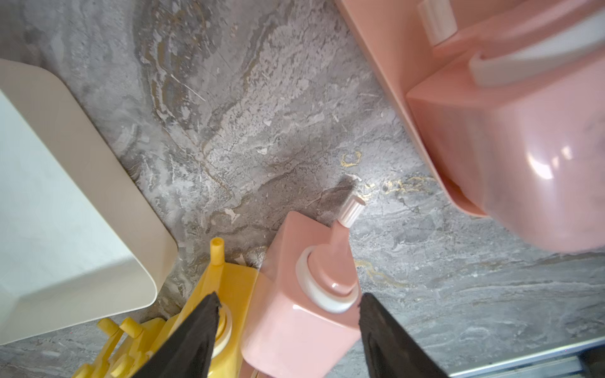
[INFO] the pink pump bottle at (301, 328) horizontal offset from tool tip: right by 0.5 cm
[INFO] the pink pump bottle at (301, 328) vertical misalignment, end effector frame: down by 2.1 cm
